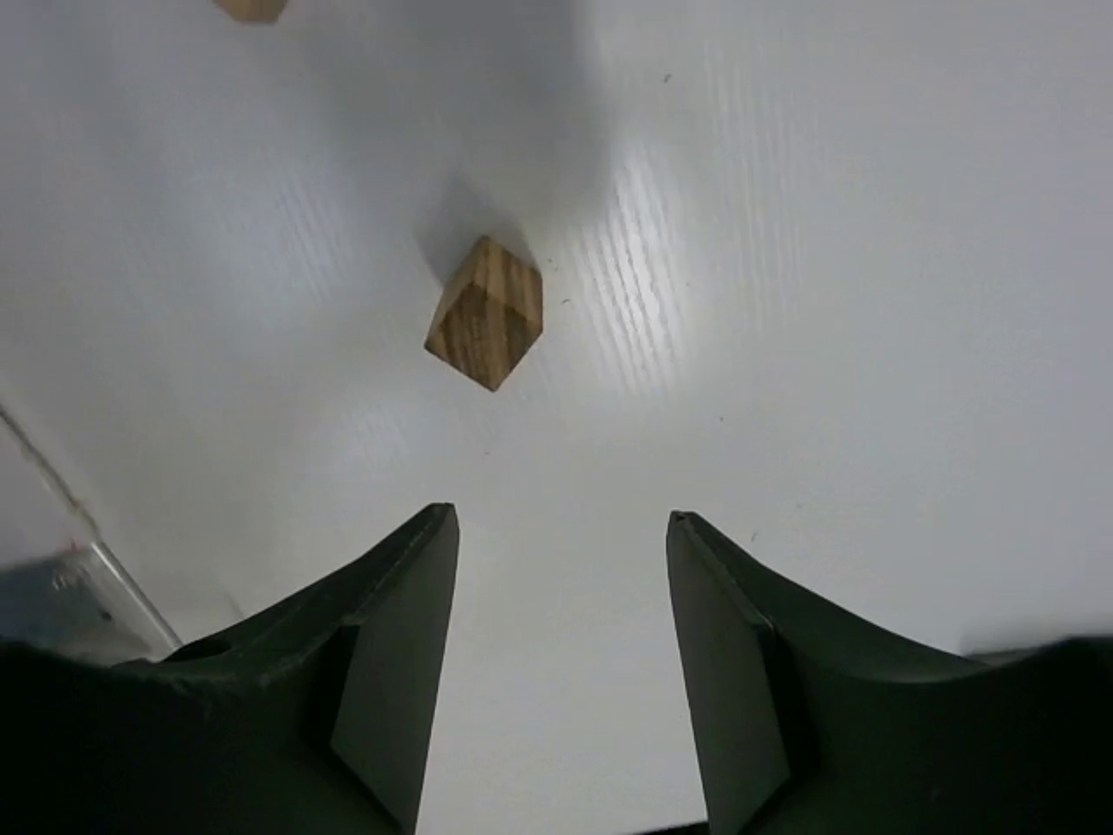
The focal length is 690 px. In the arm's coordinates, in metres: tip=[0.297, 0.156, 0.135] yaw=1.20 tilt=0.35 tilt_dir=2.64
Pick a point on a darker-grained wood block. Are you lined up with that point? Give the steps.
Darker-grained wood block: pixel (484, 326)
Going straight down, the gripper lands at: (540, 299)
Offset right in the picture: about -0.020 m
Offset up in the picture: about 0.012 m, after correcting for the viewing angle (in raw pixels, the point is below the landing spot)
Picture right, in the arm's axes = (cos(yaw), sin(yaw)) = (cos(1.20), sin(1.20)) = (0.362, 0.932)
Picture up, in the arm's axes = (-sin(yaw), cos(yaw)) = (-0.932, 0.362)
Move = offset right * picture right + offset up * picture up = -0.020 * (0.362, 0.932) + 0.012 * (-0.932, 0.362) = (-0.018, -0.014) m
Target = tip + move = (0.297, 0.156) + (-0.018, -0.014) = (0.279, 0.142) m
Length of the move = sqrt((-0.018)^2 + (-0.014)^2) = 0.023 m
Lined up (within 0.02 m)? 0.023 >= 0.02, so no
